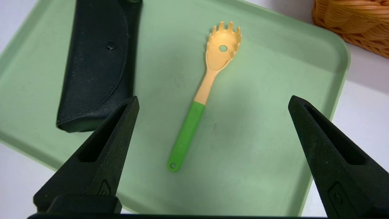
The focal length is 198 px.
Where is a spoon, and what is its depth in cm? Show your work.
Pixel: (204, 91)
Edges: (180, 168), (231, 21)
Size in pixels = sqrt((231 - 180)^2 + (168 - 21)^2) = 156 px
Real size: about 17.8 cm
Distance = focal length * real size / size in pixels = 198 * 17.8 / 156 = 22.6 cm
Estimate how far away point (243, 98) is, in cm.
22.3
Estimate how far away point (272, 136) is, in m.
0.212
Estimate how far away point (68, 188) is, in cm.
6.2
